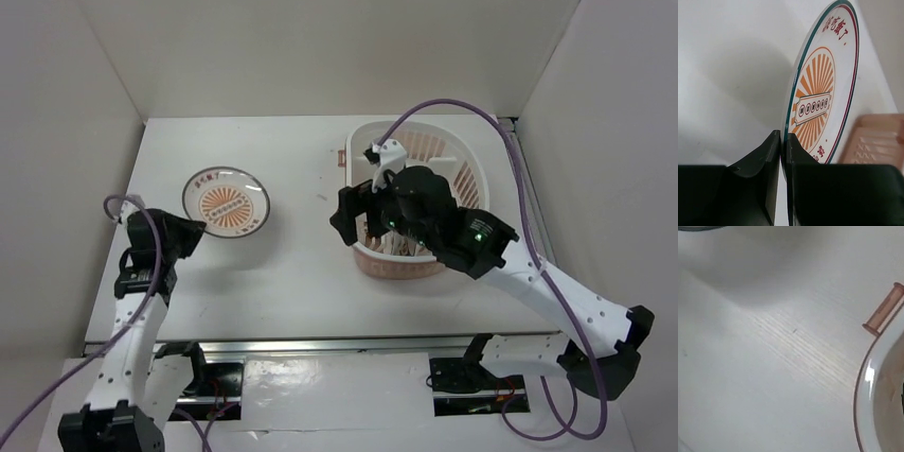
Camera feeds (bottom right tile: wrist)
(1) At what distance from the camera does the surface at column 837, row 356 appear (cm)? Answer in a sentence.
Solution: In this image, the depth of the surface at column 837, row 356 is roughly 45.7 cm.
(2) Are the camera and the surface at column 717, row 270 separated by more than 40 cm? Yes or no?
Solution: Yes
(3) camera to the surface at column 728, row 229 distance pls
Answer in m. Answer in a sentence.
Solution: Along the camera's viewing axis, the surface at column 728, row 229 is 0.529 m out.
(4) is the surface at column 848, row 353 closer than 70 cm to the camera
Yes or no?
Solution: Yes
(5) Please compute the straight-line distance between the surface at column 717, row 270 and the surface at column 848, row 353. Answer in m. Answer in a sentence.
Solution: The Euclidean distance from the surface at column 717, row 270 to the surface at column 848, row 353 measures 0.201 m.
